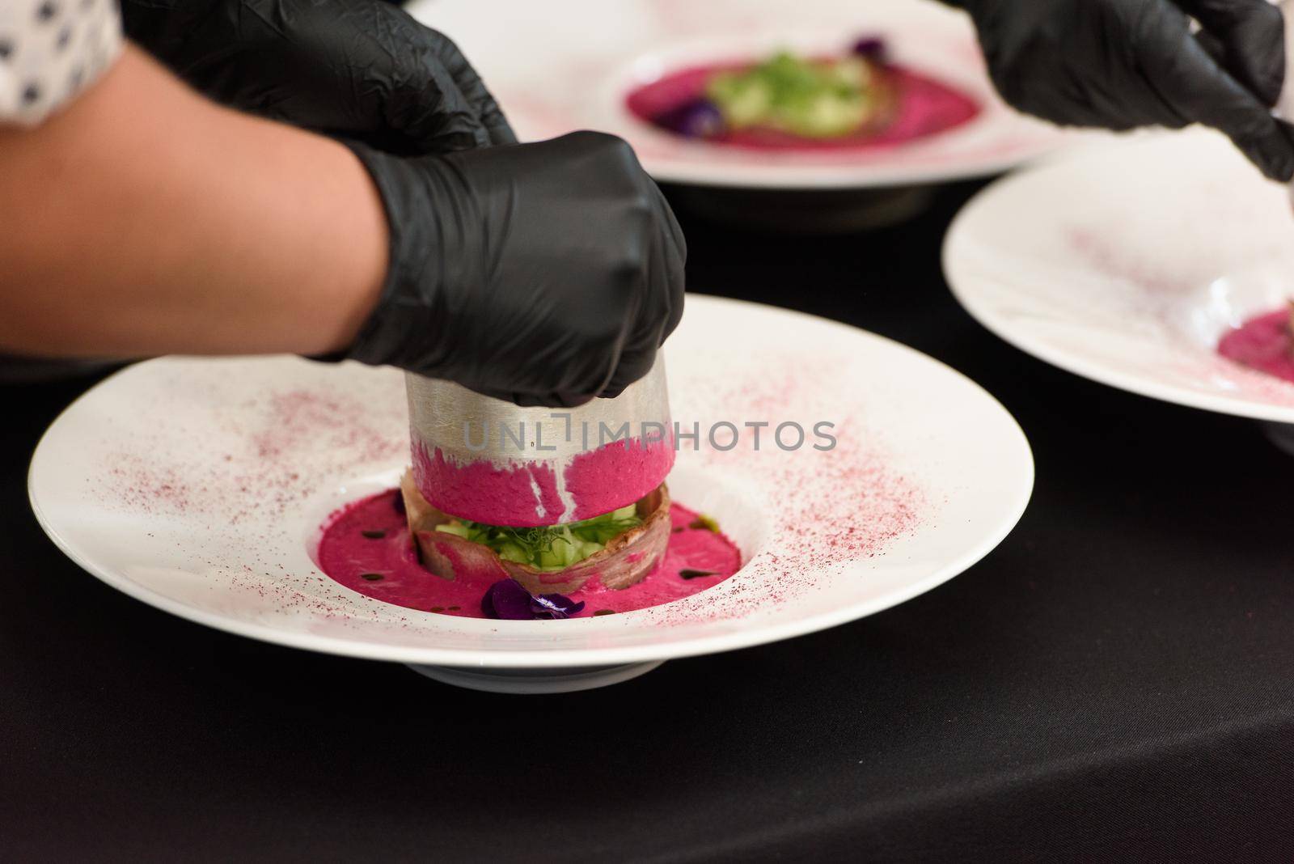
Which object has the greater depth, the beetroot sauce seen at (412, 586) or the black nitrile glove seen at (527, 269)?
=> The beetroot sauce.
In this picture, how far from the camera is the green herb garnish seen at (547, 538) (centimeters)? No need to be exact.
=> 64 cm.
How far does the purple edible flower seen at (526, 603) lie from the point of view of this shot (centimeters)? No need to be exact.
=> 61 cm.
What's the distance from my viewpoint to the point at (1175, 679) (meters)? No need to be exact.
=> 0.61 m.
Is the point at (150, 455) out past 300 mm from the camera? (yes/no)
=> Yes.
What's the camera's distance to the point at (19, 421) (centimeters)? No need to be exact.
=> 74 cm.
